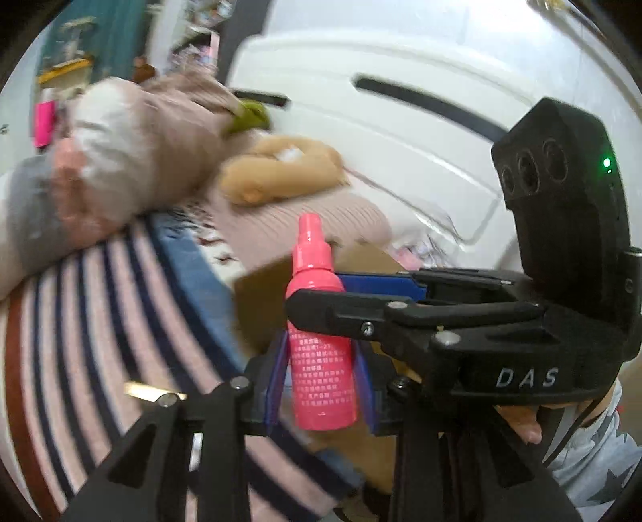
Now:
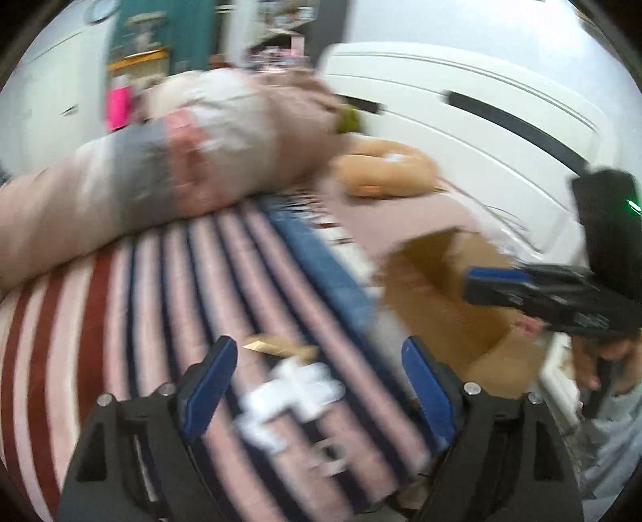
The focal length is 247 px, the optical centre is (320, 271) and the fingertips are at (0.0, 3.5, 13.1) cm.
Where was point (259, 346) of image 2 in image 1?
[133, 394]
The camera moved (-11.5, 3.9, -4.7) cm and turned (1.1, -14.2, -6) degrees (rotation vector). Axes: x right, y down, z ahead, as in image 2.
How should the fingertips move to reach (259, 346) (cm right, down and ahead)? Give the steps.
Same point in image 1: (133, 394)
Lens distortion: too large to triangulate
Depth by eye ≈ 32.1 cm
Right of the camera ≈ -8.3 cm
Down from the camera ≈ 10.3 cm
From the fingertips = (right, down, depth) − fingertips = (-8.3, 10.3, 32.1) − (0.0, 3.5, 13.1) = (-8.3, 6.8, 19.0) cm
If I closed now, would that point be between the fingertips? no
